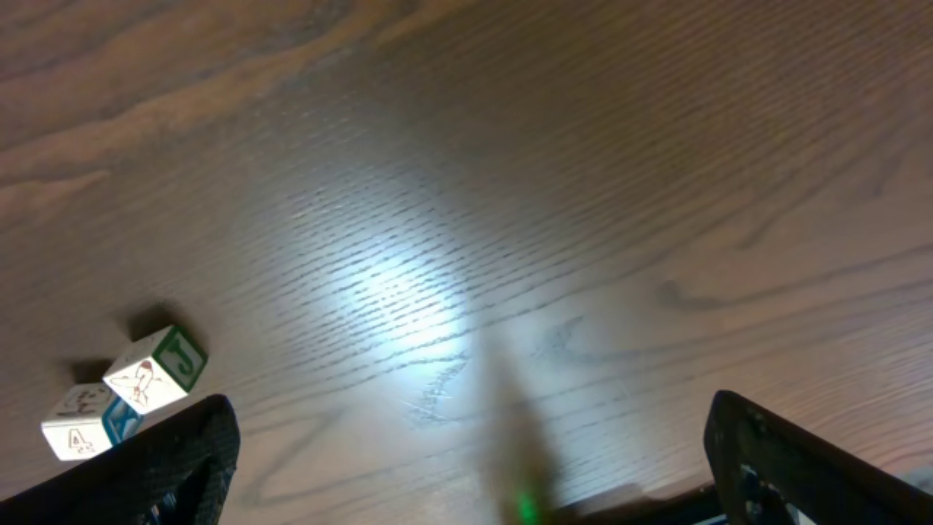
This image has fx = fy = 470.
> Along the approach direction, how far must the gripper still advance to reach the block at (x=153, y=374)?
12.1 cm.
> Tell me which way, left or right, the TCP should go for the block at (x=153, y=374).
Left.
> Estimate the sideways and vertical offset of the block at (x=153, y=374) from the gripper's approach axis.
15.9 cm left, 8.1 cm down.
